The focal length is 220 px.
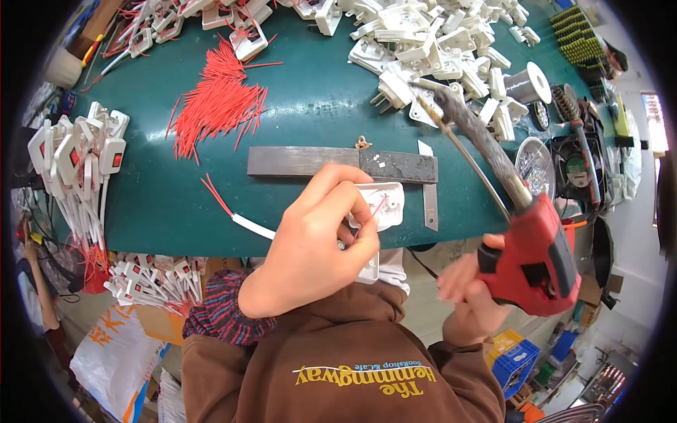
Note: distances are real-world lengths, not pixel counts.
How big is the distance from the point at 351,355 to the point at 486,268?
0.620 feet

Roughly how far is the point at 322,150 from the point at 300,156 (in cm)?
2.1

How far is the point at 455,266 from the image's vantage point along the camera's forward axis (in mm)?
175

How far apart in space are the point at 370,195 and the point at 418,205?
0.07 meters

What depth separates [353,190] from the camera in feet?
0.52

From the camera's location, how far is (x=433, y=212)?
0.23 m

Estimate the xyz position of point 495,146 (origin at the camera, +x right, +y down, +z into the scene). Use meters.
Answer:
(0.085, -0.035, 0.096)

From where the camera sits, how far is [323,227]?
0.14 metres

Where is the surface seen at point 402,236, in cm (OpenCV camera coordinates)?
(6.6, 3.1, 23.4)

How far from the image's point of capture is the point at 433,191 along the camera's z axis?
0.23 meters

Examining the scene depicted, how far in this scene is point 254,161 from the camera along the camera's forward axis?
189 mm

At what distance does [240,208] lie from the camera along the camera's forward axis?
20.9cm

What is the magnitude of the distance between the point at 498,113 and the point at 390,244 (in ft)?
0.73

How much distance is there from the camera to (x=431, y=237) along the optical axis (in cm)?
24.0

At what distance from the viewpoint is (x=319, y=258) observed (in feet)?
0.46

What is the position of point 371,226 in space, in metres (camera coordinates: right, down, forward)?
(0.023, 0.014, 0.171)

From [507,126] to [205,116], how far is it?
357 millimetres

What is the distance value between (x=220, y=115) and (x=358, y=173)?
0.16m
